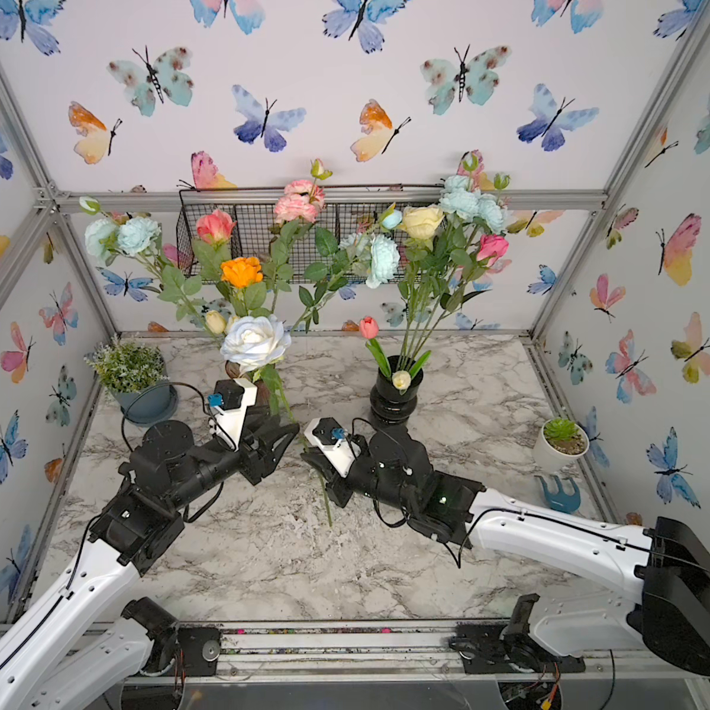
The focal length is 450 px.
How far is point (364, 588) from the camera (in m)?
0.823
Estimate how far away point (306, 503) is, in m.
0.925
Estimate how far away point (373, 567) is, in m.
0.846
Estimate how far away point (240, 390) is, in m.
0.566
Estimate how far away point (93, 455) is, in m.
1.000
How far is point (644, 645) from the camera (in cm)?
46.3
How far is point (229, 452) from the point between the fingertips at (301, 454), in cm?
18.3
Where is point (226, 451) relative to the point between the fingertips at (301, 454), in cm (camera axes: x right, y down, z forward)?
-9.9, -3.2, -15.4
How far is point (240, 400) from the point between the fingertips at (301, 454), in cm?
21.7
